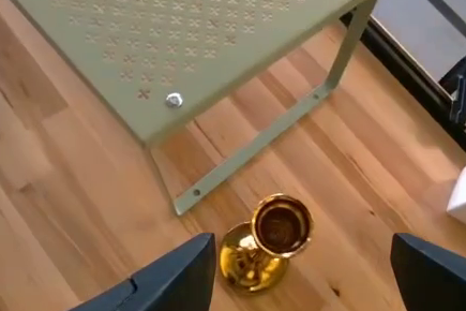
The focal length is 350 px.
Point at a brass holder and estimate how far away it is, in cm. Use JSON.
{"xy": [260, 271], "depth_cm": 31.5}
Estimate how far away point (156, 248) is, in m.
0.313
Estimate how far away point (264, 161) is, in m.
0.357
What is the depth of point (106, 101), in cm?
18.4
